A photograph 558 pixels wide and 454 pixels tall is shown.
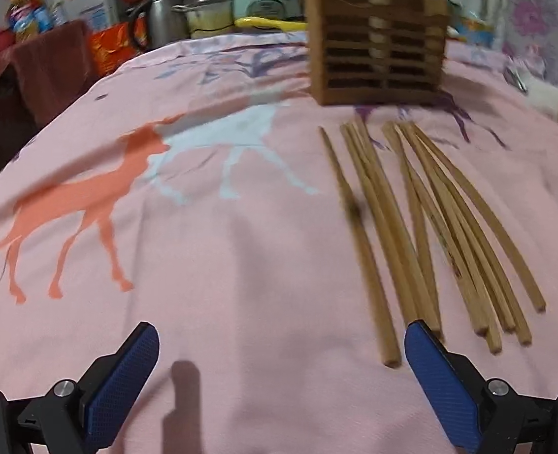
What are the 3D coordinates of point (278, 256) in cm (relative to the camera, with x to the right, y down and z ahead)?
(0.0, 1.5, 16.1)

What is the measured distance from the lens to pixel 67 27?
4.109ft

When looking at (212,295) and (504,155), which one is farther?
(504,155)

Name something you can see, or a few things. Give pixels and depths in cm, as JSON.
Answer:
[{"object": "slatted wooden utensil holder", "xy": [373, 37], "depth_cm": 24.7}, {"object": "wooden chopsticks", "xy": [420, 229], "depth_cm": 16.8}]

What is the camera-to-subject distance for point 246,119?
28.2 cm

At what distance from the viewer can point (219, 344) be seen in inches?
4.91

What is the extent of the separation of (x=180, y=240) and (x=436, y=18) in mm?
320

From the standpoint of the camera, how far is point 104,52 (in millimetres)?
1546

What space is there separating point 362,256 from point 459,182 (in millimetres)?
113

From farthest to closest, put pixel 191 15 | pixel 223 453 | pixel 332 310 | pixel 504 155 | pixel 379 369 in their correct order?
pixel 191 15
pixel 504 155
pixel 332 310
pixel 379 369
pixel 223 453

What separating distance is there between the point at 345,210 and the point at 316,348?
92 mm

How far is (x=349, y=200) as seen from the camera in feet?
0.626

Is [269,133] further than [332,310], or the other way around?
[269,133]

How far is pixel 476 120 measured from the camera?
0.907 ft

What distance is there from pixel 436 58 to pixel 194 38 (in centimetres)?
85.9

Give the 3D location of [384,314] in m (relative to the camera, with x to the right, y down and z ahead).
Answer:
(0.049, 0.041, 0.132)

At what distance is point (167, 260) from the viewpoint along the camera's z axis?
0.529 ft

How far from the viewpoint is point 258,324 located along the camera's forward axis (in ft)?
0.433
